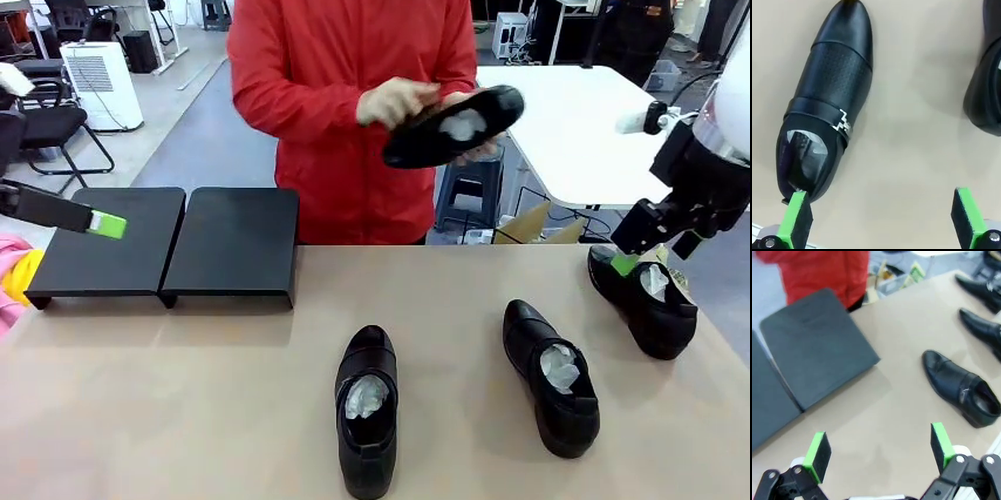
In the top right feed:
Question: Give me the width of the shoe seen at (827, 100), please.
Answer: Around 83 mm, I'd say.

Question: Where along the depth axis is the shoe seen at (827, 100), counting from the camera?
Answer: Maybe 297 mm.

